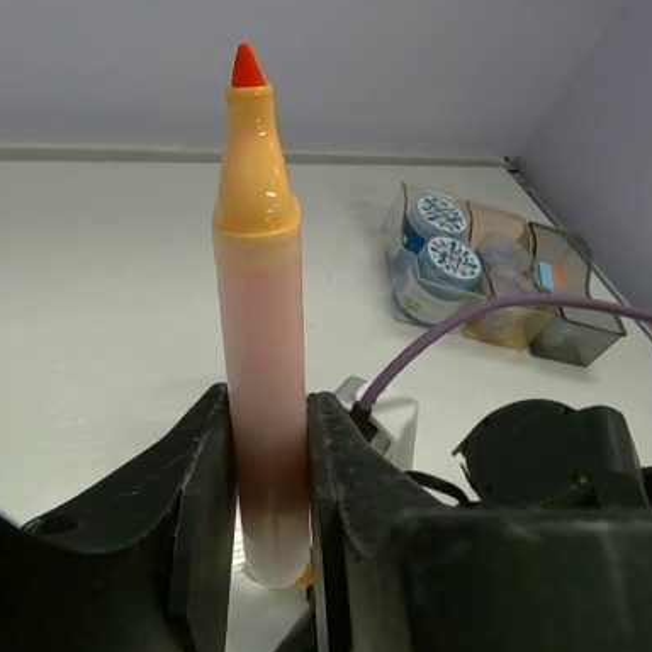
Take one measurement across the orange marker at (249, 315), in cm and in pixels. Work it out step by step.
Physical size ≈ 1.3 cm
Endpoints: (221, 317), (301, 314)
Apparent size = √((301 − 221)² + (317 − 314)²) = 80 px
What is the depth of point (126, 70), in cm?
65.7
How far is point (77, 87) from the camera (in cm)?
65.0
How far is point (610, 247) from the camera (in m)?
0.920
